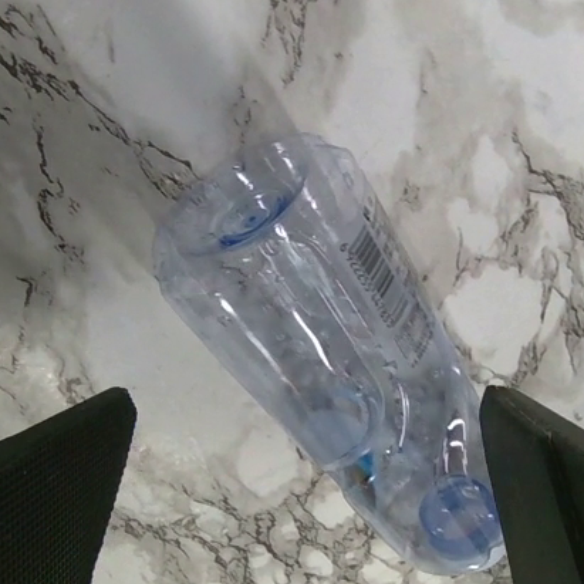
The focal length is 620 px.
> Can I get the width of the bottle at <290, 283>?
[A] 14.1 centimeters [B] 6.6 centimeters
[B] 6.6 centimeters
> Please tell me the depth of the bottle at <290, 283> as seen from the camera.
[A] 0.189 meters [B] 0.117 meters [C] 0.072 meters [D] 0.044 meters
[A] 0.189 meters
